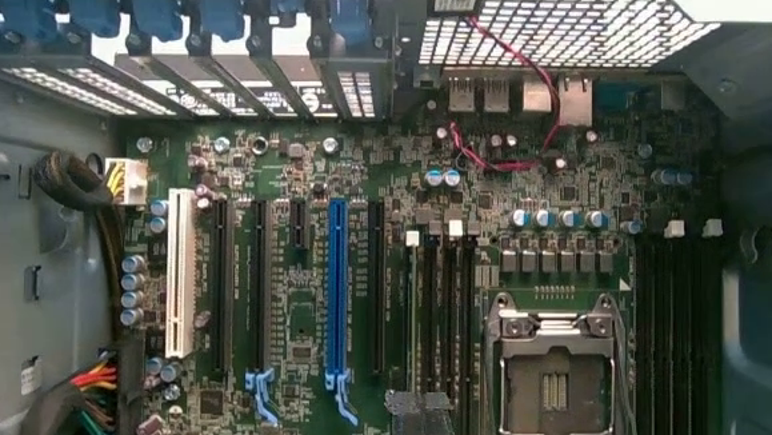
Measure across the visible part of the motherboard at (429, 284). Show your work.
Physical span ≈ 27.1 cm
Edge pixels: (127, 307), (635, 270)
Span in the image = √((635 − 127)² + (307 − 270)²) = 509 px
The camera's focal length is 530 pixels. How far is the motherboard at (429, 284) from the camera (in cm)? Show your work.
Distance from the camera = focal length × physical span / span in the image = 530 × 27.1 / 509 = 28.2 cm
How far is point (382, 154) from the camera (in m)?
0.28
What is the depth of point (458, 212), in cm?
27.9
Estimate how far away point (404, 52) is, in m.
0.23
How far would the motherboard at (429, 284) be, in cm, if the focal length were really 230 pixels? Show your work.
Distance from the camera = focal length × physical span / span in the image = 230 × 27.1 / 509 = 12.2 cm
